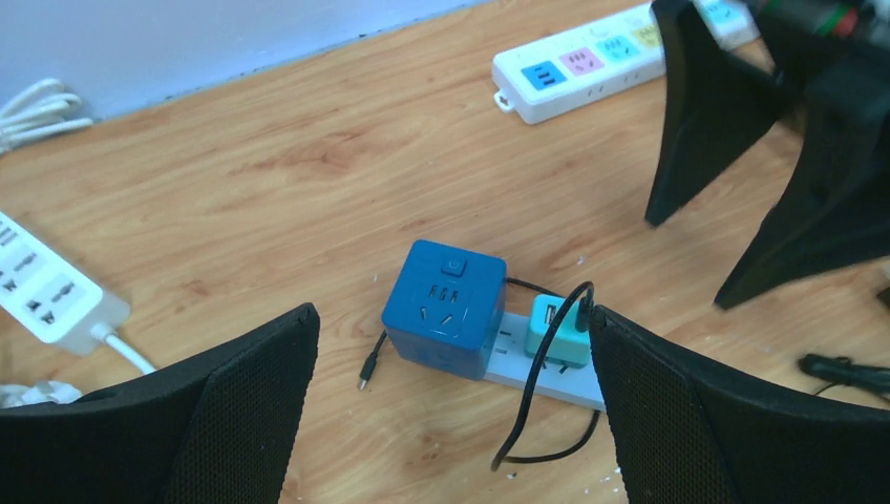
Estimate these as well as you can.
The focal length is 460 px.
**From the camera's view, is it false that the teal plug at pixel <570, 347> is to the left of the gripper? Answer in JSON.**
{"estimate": "yes"}

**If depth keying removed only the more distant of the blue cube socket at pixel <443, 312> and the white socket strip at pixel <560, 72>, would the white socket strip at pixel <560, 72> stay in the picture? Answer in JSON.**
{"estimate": "no"}

